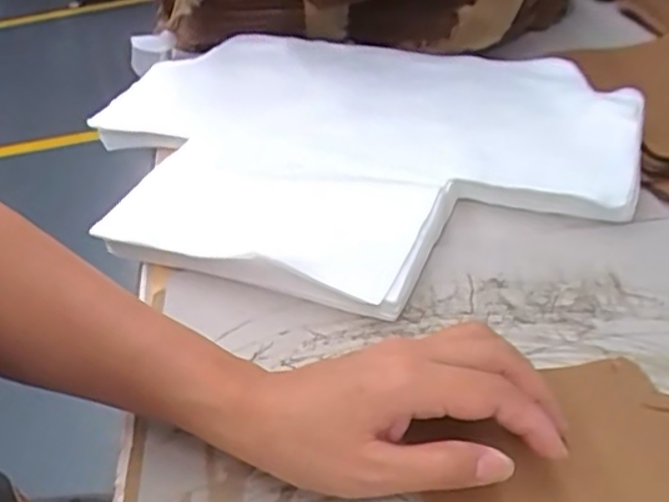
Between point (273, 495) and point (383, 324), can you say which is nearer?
point (273, 495)

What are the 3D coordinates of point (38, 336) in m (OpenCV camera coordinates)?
(-0.140, 0.040, 0.334)

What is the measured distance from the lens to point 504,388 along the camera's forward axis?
12.18 inches

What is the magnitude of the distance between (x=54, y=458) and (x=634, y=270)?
44.9 centimetres

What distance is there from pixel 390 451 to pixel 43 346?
169 millimetres

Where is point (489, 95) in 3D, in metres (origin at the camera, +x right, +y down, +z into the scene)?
(0.119, -0.120, 0.562)

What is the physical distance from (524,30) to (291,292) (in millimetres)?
394

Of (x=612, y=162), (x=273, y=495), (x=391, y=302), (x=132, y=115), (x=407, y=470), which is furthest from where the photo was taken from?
(x=132, y=115)

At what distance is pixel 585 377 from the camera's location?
1.221 ft

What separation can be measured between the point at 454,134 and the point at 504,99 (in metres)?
0.052

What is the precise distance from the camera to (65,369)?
13.27 inches

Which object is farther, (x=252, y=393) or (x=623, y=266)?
(x=623, y=266)

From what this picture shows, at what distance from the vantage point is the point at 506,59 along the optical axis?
0.605 metres

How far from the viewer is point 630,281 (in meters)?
0.419

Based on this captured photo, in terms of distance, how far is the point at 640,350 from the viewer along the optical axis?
0.382 meters

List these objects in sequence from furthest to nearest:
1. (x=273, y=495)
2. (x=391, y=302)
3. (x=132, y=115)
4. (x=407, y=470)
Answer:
(x=132, y=115) > (x=391, y=302) > (x=273, y=495) > (x=407, y=470)

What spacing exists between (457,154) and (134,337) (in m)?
0.291

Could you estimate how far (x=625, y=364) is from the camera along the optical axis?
37.4 cm

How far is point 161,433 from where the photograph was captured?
36.3cm

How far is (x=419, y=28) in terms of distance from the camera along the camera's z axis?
0.635 m

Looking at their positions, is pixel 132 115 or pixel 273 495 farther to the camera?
pixel 132 115

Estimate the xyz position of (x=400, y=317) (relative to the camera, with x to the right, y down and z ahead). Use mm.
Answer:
(38, 38, 417)

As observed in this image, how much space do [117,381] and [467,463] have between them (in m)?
0.161
